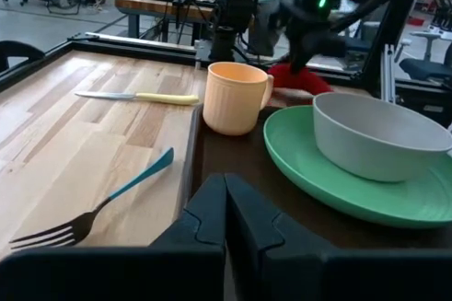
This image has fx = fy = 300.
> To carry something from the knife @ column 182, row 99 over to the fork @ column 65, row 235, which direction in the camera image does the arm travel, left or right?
Left
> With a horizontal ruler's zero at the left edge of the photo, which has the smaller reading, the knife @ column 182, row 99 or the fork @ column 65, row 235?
The fork
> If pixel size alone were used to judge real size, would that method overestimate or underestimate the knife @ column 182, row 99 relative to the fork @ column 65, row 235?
Underestimate
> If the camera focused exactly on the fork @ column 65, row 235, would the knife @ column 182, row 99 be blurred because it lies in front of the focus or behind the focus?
Behind the focus
